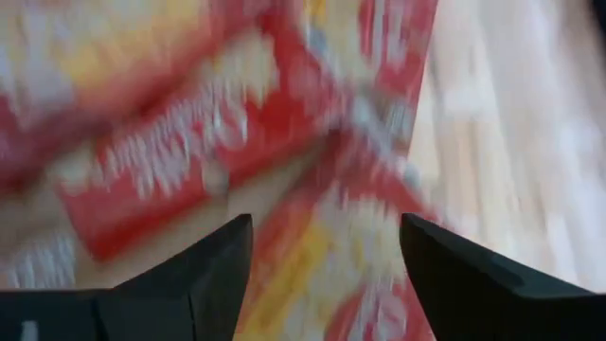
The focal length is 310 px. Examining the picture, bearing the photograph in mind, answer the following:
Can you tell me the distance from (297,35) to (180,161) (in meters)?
0.086

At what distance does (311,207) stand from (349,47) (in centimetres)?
9.6

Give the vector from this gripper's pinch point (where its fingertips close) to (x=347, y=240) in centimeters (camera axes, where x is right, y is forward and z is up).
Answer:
(1.2, 4.6, -1.5)

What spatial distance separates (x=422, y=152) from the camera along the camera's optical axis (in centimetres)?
19.6

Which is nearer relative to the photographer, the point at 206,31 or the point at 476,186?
the point at 206,31

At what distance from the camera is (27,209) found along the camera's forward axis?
0.323ft

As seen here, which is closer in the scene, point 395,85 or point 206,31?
point 206,31

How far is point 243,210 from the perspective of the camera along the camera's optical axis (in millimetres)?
145

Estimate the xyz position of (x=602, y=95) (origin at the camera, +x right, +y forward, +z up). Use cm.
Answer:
(29.8, 30.1, 7.7)

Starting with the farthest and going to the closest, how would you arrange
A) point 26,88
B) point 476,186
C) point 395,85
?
point 476,186 → point 395,85 → point 26,88

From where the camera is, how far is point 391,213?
168 millimetres

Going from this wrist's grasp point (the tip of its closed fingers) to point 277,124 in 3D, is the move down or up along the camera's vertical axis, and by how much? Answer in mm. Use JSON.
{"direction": "up", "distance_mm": 40}

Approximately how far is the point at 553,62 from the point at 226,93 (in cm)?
31.6

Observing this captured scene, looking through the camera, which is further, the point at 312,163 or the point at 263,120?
the point at 312,163

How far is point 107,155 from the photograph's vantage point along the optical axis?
0.110 meters

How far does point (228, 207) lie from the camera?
0.143 meters

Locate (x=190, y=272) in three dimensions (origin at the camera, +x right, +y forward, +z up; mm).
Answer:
(-23, 64, -21)

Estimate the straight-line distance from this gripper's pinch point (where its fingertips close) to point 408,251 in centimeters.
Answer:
2.7

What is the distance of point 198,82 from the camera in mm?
129

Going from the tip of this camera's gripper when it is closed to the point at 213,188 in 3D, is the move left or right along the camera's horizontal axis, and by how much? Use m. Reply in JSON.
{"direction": "left", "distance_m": 0.045}

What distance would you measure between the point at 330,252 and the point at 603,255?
24.1 centimetres

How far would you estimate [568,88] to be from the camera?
11.09 inches

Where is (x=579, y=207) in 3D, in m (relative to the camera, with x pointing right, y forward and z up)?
(0.223, 0.243, -0.028)

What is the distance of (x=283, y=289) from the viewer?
139mm

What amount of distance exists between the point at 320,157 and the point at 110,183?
94mm

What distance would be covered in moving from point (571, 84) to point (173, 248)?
1.194 ft

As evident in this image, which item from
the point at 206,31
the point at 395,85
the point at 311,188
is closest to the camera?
the point at 206,31
